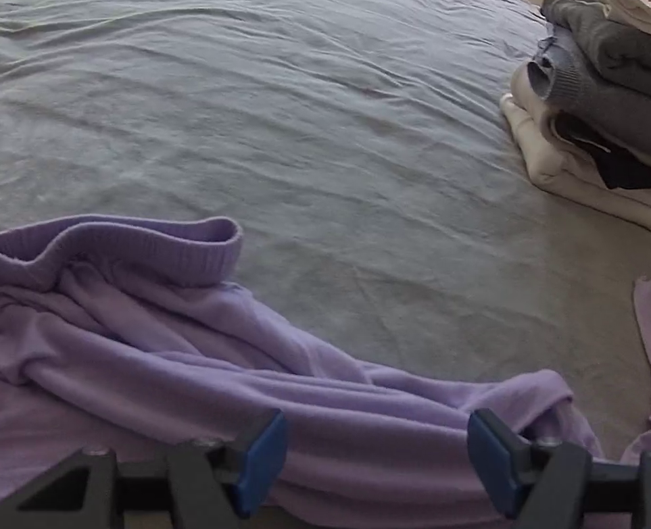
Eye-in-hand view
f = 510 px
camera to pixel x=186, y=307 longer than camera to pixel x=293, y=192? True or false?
false
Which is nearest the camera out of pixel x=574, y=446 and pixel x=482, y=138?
pixel x=574, y=446
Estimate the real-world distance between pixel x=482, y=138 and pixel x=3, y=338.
16.0 inches
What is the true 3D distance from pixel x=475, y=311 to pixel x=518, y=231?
4.2 inches
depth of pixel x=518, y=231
13.7 inches
